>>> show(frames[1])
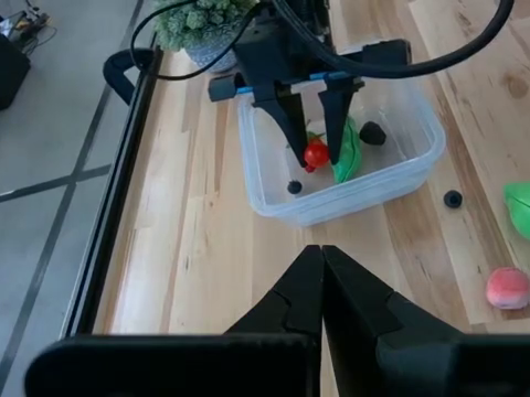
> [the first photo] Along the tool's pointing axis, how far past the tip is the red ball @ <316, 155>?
approx. 0.249 m
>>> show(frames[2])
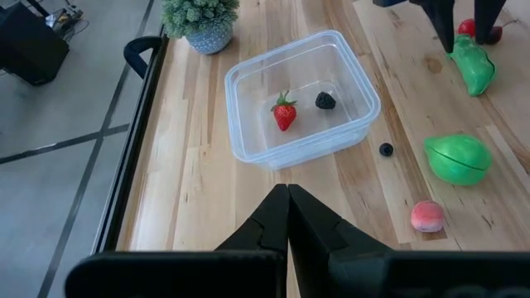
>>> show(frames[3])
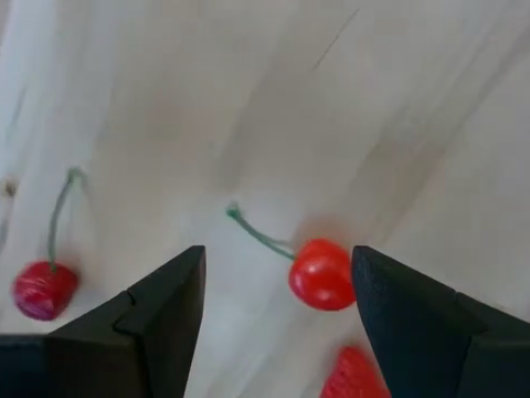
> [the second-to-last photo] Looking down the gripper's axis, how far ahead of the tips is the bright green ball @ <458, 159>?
approx. 0.129 m
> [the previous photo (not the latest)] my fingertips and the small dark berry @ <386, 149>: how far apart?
approx. 0.237 m
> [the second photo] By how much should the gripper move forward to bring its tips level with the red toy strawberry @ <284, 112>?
approx. 0.257 m
